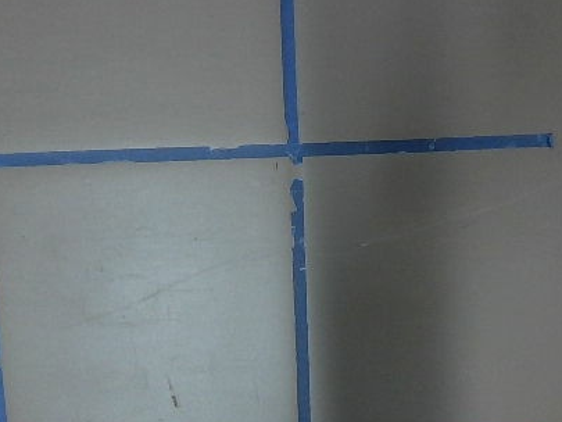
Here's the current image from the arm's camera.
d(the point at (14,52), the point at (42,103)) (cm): 4
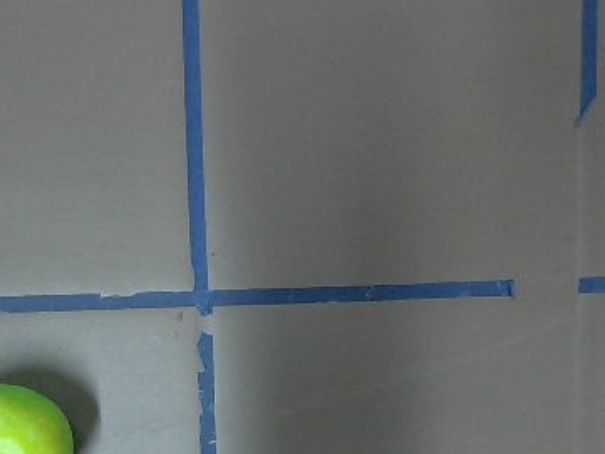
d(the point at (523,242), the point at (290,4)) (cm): 20
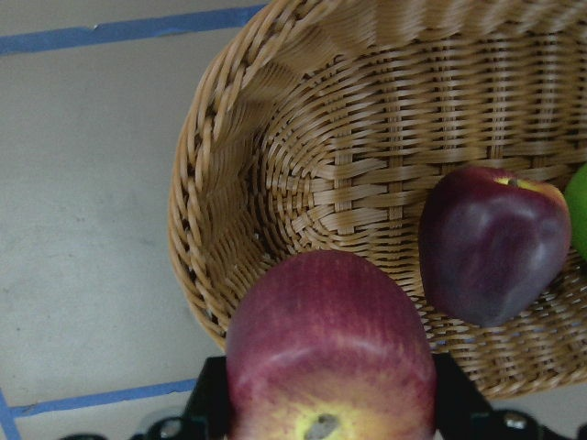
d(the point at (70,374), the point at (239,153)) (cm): 20
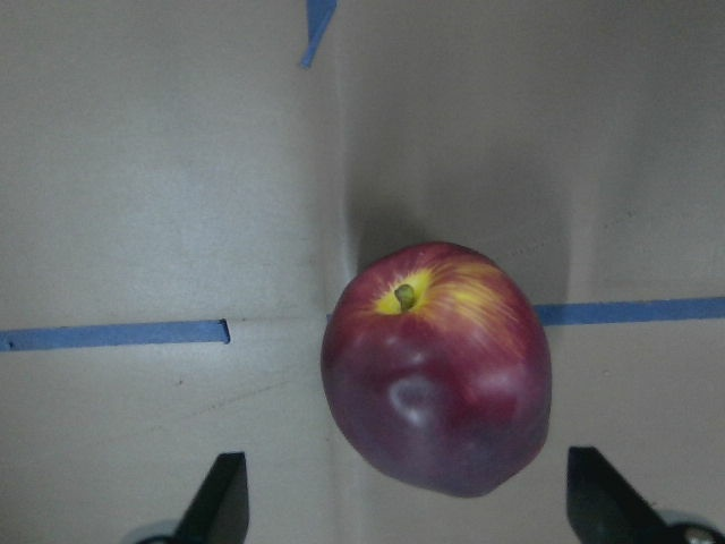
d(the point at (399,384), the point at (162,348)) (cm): 12
